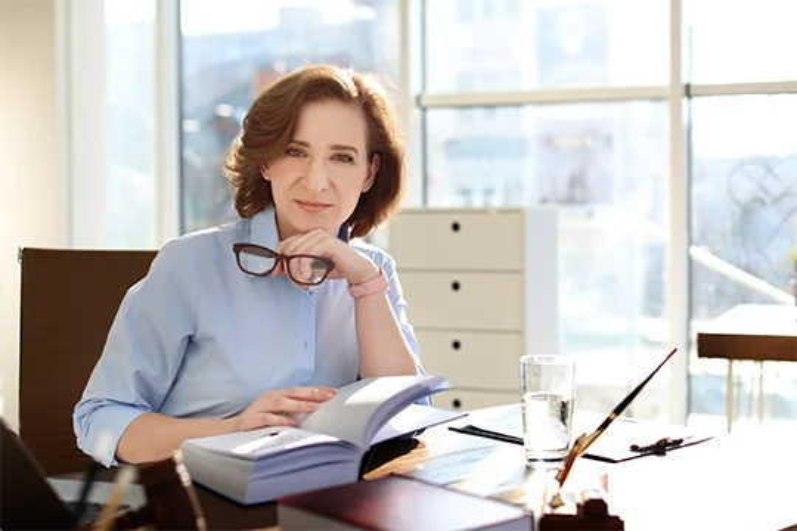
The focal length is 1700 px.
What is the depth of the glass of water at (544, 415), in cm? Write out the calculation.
Edge pixels: (547, 354), (547, 463)
Real size parallel to the image plane ≈ 12.6 cm
Size in pixels = 463 - 354 = 109 px
Distance = focal length · real size / size in pixels = 1700 · 12.6 / 109 = 196.5 cm
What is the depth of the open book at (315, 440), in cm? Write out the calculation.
Edge pixels: (190, 477), (448, 388)
Real size parallel to the image plane ≈ 30.0 cm
Size in pixels = √((448 - 190)² + (477 - 388)²) = 273 px
Distance = focal length · real size / size in pixels = 1700 · 30.0 / 273 = 186.8 cm
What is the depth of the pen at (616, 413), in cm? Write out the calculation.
Edge pixels: (674, 347), (554, 508)
Real size parallel to the image plane ≈ 22.1 cm
Size in pixels = √((674 - 554)² + (508 - 347)²) = 201 px
Distance = focal length · real size / size in pixels = 1700 · 22.1 / 201 = 186.9 cm
